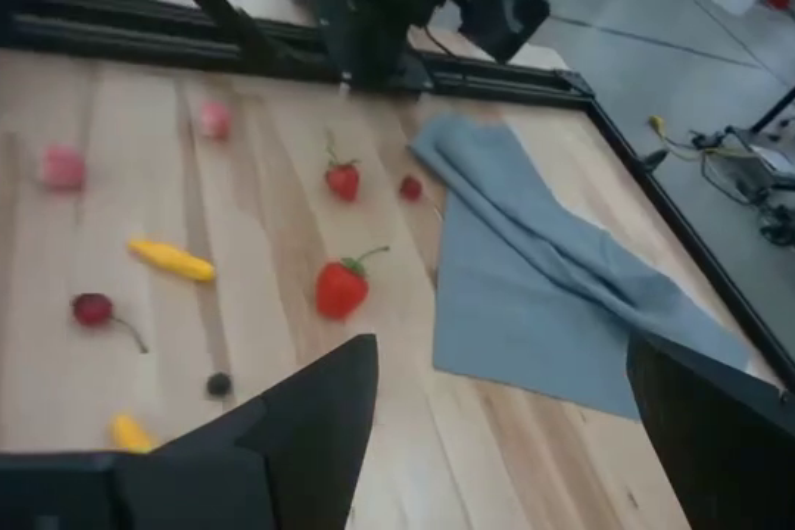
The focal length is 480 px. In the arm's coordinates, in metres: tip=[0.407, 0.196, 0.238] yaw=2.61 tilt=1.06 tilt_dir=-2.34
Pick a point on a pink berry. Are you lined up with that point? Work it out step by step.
Pink berry: at (64, 161)
Where the gripper would land if it went straight down: (317, 525)
Error right in the image ≈ -0.231 m
Error up in the image ≈ 0.226 m
Image right, in the arm's axes = (cos(yaw), sin(yaw)) = (cos(2.61), sin(2.61)) = (-0.862, 0.507)
Image up, in the arm's axes = (-sin(yaw), cos(yaw)) = (-0.507, -0.862)
Move = error right × image right + error up × image up = -0.231 × (-0.862, 0.507) + 0.226 × (-0.507, -0.862) = (0.085, -0.312) m
Goal = tip + move = (0.407, 0.196) + (0.085, -0.312) = (0.492, -0.116) m
Distance to move = √(0.085² + (-0.312)²) = 0.323 m
Lined up (within 0.02 m)? 0.323 ≥ 0.02, so no
